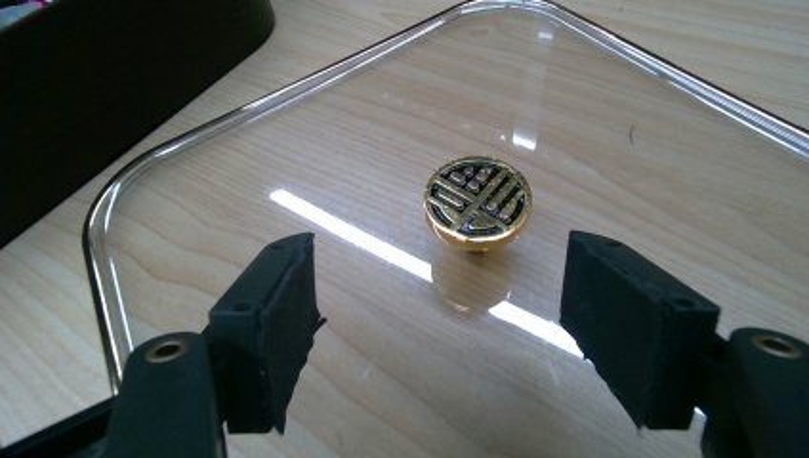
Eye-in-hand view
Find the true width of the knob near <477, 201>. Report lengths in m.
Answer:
0.032
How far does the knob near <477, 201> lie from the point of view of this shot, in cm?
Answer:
12.5
